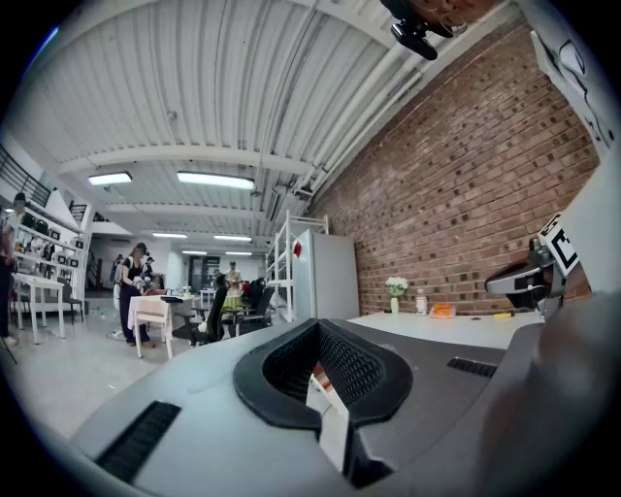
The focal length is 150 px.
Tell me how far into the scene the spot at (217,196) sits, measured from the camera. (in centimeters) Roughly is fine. 281
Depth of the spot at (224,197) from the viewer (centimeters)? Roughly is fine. 289
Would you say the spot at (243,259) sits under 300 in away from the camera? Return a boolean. True
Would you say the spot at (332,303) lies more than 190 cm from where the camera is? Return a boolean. False
